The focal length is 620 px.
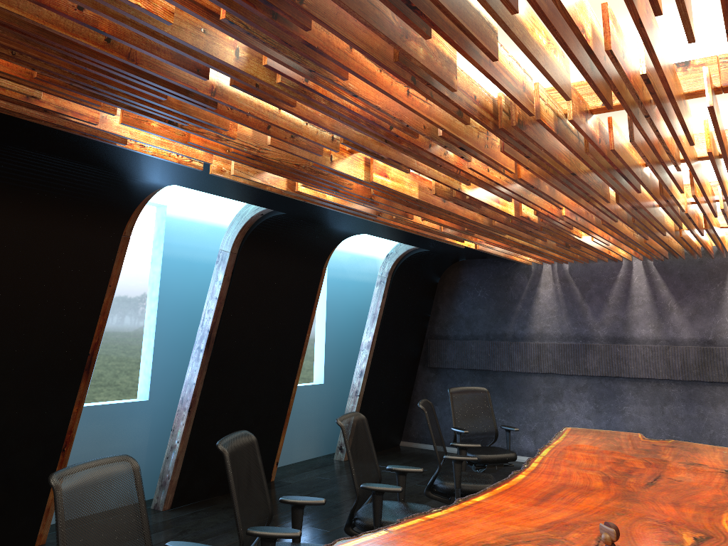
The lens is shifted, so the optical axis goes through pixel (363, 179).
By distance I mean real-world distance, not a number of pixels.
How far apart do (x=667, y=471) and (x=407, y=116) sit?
3.79 m

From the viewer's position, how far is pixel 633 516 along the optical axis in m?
3.67

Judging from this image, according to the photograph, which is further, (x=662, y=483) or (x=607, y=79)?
(x=662, y=483)

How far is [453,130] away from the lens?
3.43 metres

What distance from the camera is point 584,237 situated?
7329 millimetres

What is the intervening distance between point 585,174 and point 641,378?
559 centimetres

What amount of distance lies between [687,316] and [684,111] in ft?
21.1

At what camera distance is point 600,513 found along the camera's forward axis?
372cm

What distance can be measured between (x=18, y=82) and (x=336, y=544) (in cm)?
268

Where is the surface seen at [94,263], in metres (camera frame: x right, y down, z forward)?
(-2.33, 0.73, 5.39)

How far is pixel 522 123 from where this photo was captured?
3370mm

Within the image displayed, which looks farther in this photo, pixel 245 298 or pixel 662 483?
pixel 245 298

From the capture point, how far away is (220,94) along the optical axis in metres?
3.02

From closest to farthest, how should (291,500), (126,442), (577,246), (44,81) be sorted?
(44,81), (291,500), (126,442), (577,246)

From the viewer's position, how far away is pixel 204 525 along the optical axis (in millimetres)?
6018

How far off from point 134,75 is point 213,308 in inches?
173

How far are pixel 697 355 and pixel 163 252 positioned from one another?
7.11 m

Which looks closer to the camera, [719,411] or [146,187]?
[146,187]

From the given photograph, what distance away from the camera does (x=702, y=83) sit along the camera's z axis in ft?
10.6

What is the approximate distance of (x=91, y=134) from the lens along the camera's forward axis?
3.57 meters

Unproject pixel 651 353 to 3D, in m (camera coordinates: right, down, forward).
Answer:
(4.02, 2.43, 8.71)

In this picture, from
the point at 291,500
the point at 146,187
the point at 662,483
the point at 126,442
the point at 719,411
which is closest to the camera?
the point at 291,500

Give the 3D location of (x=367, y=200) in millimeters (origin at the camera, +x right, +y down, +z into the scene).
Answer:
(33, 173, 5235)
